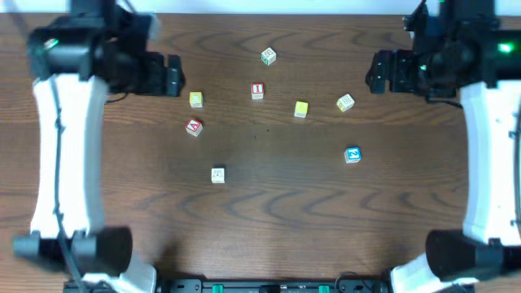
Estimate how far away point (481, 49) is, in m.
0.401
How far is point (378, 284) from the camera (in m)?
0.716
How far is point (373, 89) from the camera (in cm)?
59.9
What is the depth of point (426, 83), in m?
0.545
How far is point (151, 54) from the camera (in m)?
0.583
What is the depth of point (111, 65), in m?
0.455
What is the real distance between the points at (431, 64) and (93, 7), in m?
0.457
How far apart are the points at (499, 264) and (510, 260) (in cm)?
8.0
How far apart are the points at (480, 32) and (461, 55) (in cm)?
3.0
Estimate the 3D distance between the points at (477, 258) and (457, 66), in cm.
21.4
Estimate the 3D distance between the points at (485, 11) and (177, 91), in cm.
44.4
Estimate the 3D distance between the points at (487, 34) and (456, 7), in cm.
9.0
